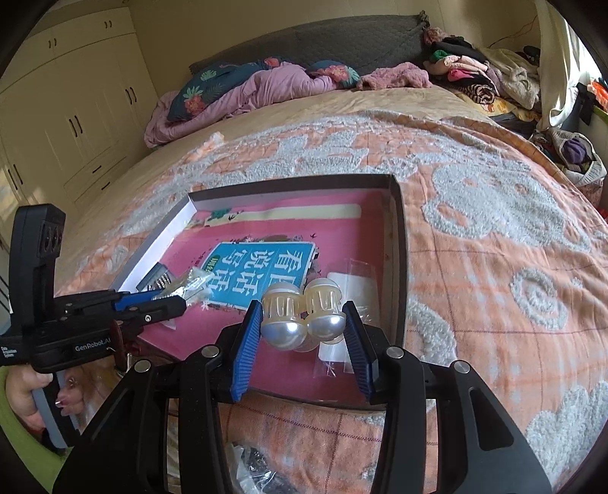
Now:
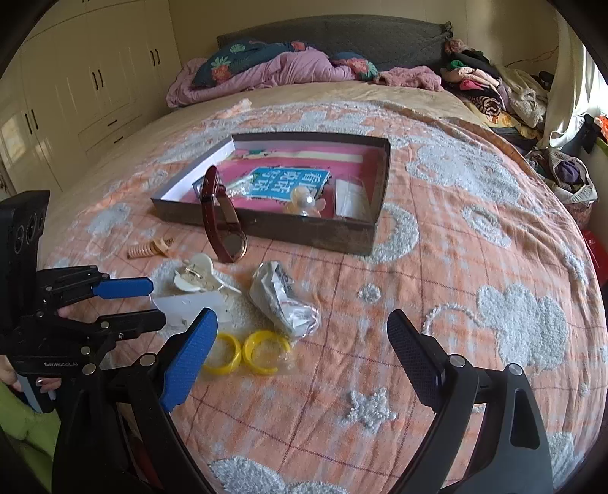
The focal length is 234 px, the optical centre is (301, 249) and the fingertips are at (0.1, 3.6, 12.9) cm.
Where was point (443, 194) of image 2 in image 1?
[484, 260]
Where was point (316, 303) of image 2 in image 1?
[305, 483]
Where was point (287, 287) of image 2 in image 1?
[261, 482]
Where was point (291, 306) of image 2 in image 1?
out of view
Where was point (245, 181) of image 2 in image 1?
[201, 273]
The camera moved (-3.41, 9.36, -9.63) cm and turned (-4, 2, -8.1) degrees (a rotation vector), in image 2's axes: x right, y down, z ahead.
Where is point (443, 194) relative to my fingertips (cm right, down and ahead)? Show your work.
Same point in image 1: (484, 260)
Lens distortion: too large to triangulate
Depth ≈ 26.7 cm
Right of the camera ≈ 19.1 cm
Down from the camera ≈ -7.4 cm
Offset = (right, down, depth) - fingertips = (19.1, -7.4, 26.7) - (0.1, 3.6, 12.9) = (19.0, -11.0, 13.8) cm
Would the fingertips close on that exact spot? no
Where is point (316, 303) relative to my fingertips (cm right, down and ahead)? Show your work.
Same point in image 1: (305, 483)
Lens distortion: too large to triangulate
Depth ≈ 19.2 cm
Right of the camera = (x - centre x) * depth / focal length = (316 - 301) * 19.2 / 234 = 1.2 cm
Down from the camera = (y - centre y) * depth / focal length = (303 - 249) * 19.2 / 234 = 4.4 cm
Offset = (right, down, depth) - fingertips = (1.2, 4.4, 19.2) - (0.1, 3.6, 12.9) = (1.1, 0.8, 6.3) cm
Would the fingertips close on that exact spot? no
